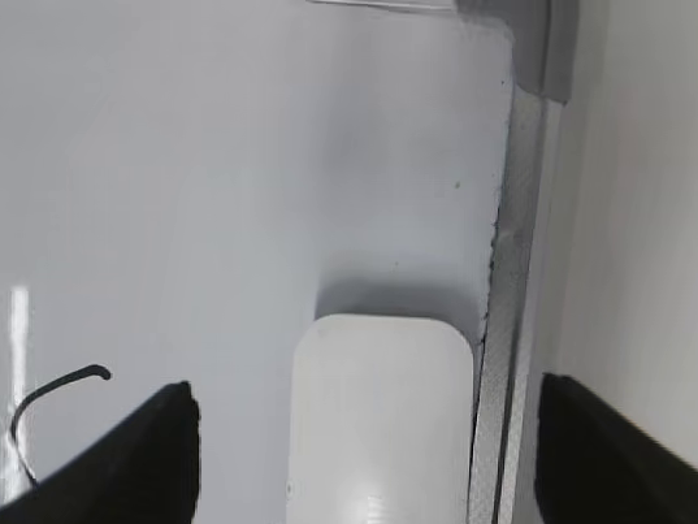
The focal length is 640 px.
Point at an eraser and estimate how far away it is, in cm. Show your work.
Location: (373, 473)
Edges: (289, 468), (467, 474)
Size in the image = sqrt((467 - 289)**2 + (474 - 468)**2) = 178 px
Actual size ~ 6.8 cm
Distance from the camera = focal length * actual size / size in the image = 640 * 6.8 / 178 = 24.4 cm
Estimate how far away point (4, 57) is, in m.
0.246
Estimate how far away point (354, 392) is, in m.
0.244
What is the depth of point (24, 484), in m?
0.259
